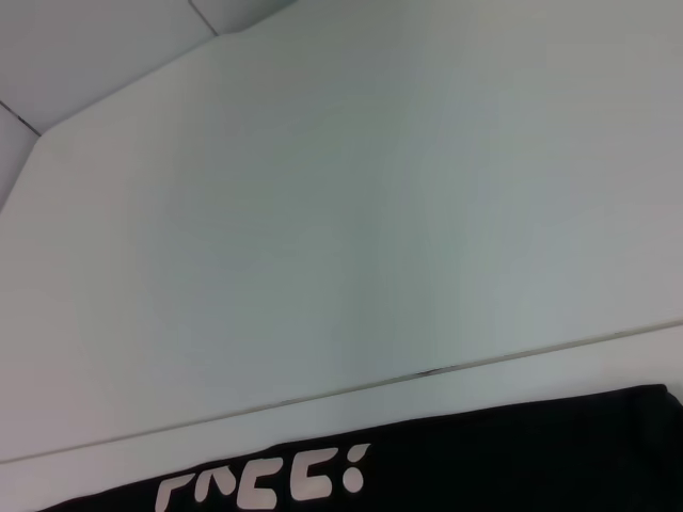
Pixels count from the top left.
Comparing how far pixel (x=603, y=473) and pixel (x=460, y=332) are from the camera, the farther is pixel (x=460, y=332).
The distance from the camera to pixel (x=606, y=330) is 37 cm.
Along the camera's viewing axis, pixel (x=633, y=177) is 42 cm out.
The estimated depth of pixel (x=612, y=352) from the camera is 36 cm.
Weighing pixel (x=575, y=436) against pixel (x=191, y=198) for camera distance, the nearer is pixel (x=575, y=436).
